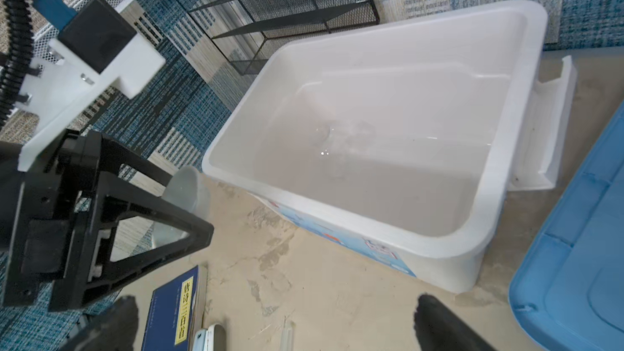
what's the forward distance to the yellow label @ 181,331 from the fingertips along the gripper's axis
Report lengths in cm. 22.0 centimetres.
left or right of the gripper, the blue lid @ 598,289? Right.
How much more forward travel do the fingers need to be level with the blue lid @ 598,289, in cm? 10.4 centimetres.
Is the yellow label @ 181,331 right of the gripper or left of it? Left.
How far am I from the white tub @ 415,94, measured at the fingertips, in cm? 35.7 centimetres.
